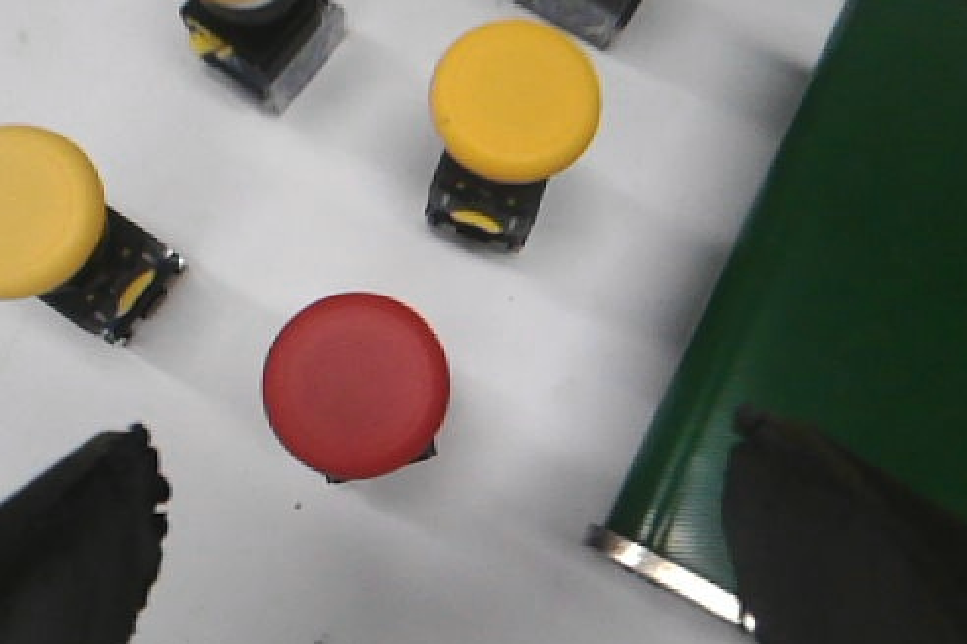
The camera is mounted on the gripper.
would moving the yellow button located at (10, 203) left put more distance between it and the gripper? yes
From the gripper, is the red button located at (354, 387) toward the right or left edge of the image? left
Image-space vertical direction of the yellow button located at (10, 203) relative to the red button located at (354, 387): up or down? up
